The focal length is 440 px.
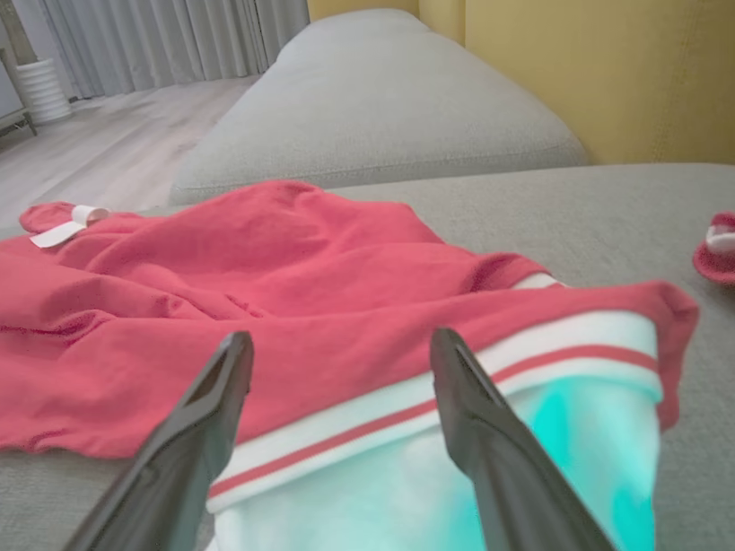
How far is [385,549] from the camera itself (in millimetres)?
128

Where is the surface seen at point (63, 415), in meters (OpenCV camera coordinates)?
(-0.129, 0.059, 0.173)

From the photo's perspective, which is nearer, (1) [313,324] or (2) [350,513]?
(2) [350,513]

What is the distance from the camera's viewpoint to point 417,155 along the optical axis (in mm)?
550

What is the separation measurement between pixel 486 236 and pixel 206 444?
239mm

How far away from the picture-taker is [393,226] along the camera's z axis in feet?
0.714

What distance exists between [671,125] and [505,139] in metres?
0.170

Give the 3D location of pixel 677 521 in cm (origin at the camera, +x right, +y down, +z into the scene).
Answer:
(9.7, 7.7, 13.7)

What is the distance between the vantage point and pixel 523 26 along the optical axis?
0.863m

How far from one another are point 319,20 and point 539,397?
253.5 cm

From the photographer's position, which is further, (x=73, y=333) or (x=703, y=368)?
(x=73, y=333)

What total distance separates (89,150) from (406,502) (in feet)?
8.248

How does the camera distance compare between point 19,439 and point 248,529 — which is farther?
point 19,439

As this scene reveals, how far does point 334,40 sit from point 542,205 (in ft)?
4.114

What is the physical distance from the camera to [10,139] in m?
2.535

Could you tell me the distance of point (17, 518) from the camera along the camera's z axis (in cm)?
14.7

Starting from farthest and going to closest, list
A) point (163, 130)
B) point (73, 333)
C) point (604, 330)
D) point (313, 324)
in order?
point (163, 130)
point (73, 333)
point (313, 324)
point (604, 330)

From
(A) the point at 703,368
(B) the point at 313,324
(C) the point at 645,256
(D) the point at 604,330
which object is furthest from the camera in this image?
(C) the point at 645,256

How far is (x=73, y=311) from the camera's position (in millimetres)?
210

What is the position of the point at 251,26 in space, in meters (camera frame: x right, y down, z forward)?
(-0.830, -1.779, 3.221)

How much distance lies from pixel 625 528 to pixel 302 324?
113 millimetres

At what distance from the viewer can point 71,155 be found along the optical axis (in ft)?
6.792

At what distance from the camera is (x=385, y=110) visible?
25.10 inches
